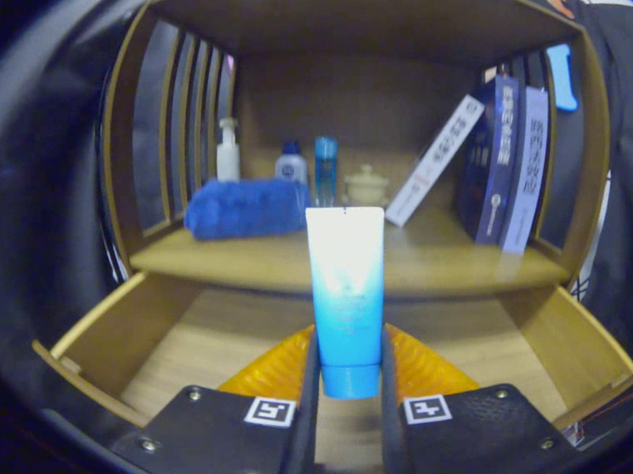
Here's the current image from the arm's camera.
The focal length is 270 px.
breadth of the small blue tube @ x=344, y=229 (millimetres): 33
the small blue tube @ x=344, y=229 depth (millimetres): 126
